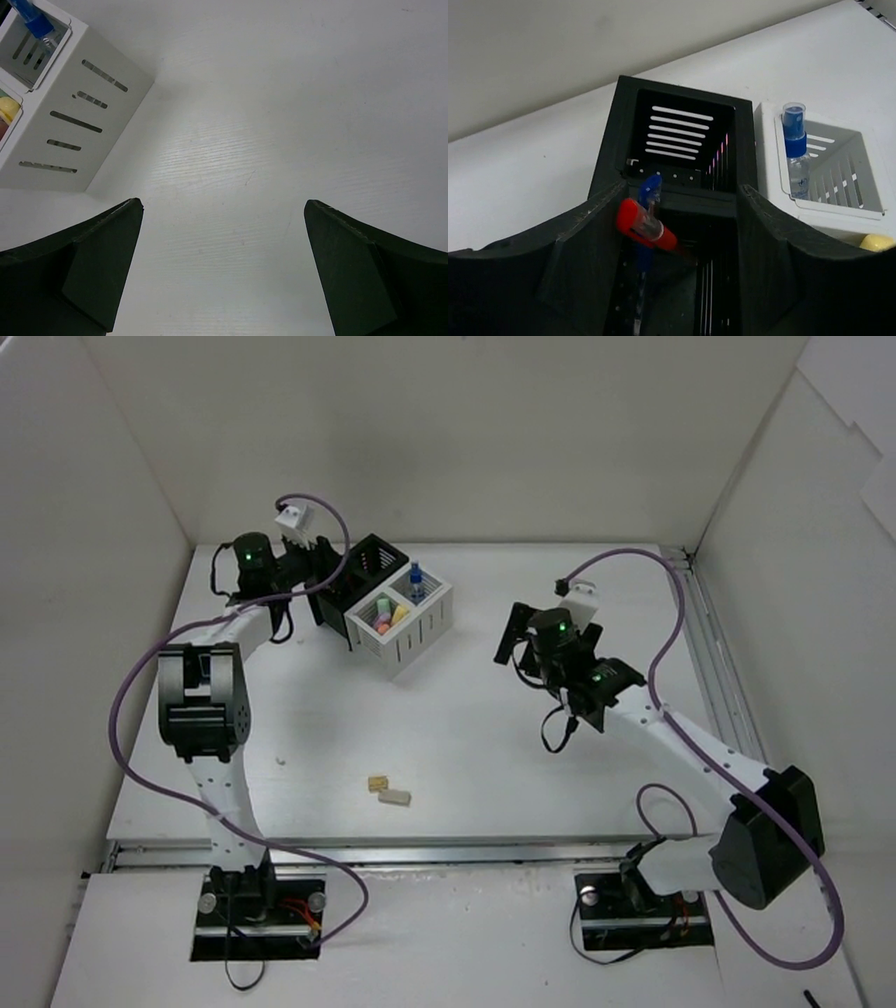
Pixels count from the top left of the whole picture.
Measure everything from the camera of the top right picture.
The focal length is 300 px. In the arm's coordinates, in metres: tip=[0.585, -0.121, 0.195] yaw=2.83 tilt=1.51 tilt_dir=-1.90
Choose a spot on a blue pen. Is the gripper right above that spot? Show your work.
Blue pen: pixel (649, 194)
Going straight down, the gripper lands at: (649, 270)
Offset right in the picture ≈ -0.014 m
Offset up in the picture ≈ 0.008 m
Picture right, in the arm's axes = (cos(yaw), sin(yaw)) = (cos(2.83), sin(2.83)) = (-0.952, 0.307)
Picture up, in the arm's axes = (-sin(yaw), cos(yaw)) = (-0.307, -0.952)
Move = offset right * picture right + offset up * picture up = -0.014 * (-0.952, 0.307) + 0.008 * (-0.307, -0.952) = (0.011, -0.012) m
Target = tip + move = (0.585, -0.121) + (0.011, -0.012) = (0.596, -0.133) m
Distance to move = sqrt(0.011^2 + (-0.012)^2) = 0.016 m
Lined up (within 0.02 m)? 0.016 < 0.02, so yes
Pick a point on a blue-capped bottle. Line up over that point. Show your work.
Blue-capped bottle: pixel (793, 150)
Going straight down, the gripper lands at: (649, 270)
Offset right in the picture ≈ 0.096 m
Offset up in the picture ≈ 0.071 m
Picture right, in the arm's axes = (cos(yaw), sin(yaw)) = (cos(2.83), sin(2.83)) = (-0.952, 0.307)
Picture up, in the arm's axes = (-sin(yaw), cos(yaw)) = (-0.307, -0.952)
Move = offset right * picture right + offset up * picture up = 0.096 * (-0.952, 0.307) + 0.071 * (-0.307, -0.952) = (-0.113, -0.038) m
Target = tip + move = (0.585, -0.121) + (-0.113, -0.038) = (0.472, -0.159) m
Distance to move = sqrt((-0.113)^2 + (-0.038)^2) = 0.119 m
Lined up before moving (within 0.02 m)? 0.119 >= 0.02, so no
